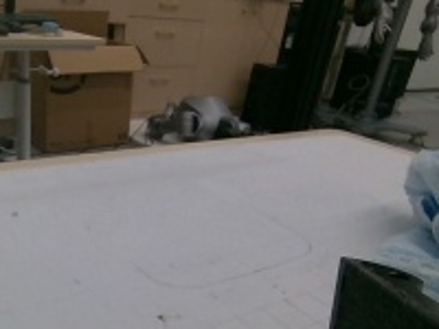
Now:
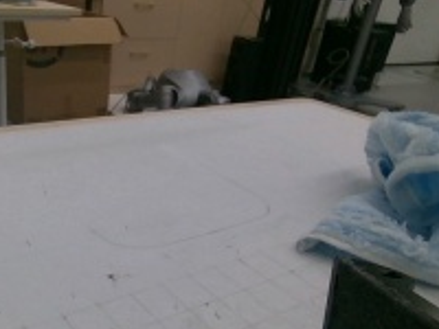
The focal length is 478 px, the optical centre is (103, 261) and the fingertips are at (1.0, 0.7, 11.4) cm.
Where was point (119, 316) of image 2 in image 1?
out of view
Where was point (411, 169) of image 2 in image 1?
out of view
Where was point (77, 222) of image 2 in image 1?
[123, 260]
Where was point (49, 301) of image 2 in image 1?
out of view
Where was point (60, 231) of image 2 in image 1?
[106, 269]
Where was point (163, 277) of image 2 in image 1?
[212, 318]
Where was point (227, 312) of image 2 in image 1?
out of view
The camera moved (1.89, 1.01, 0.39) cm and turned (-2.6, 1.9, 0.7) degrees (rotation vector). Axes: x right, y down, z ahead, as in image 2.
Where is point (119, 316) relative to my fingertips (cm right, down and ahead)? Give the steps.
Same point in image 1: out of view, so can't triangulate
Depth ≈ 23.1 cm
Right of the camera = (x - centre x) * depth / focal length = (119 - 103) * 23.1 / 478 = 0.8 cm
Down from the camera = (y - centre y) * depth / focal length = (316 - 261) * 23.1 / 478 = 2.7 cm
From the fingertips = (right, down, depth) - fingertips = (0.8, 2.7, 23.1) - (1.0, 0.7, 11.4) = (-0.2, 2.0, 11.7) cm
Is that point where the fingertips would close? no
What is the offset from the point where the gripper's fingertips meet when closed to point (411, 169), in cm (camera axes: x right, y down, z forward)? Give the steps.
Same point in image 1: out of view, so can't triangulate
Depth ≈ 29.9 cm
Right of the camera ≈ 19.5 cm
Down from the camera ≈ -5.8 cm
From the fingertips = (right, down, depth) - fingertips = (19.5, -5.8, 29.9) - (1.0, 0.7, 11.4) = (18.5, -6.5, 18.5) cm
Is that point where the fingertips would close? no
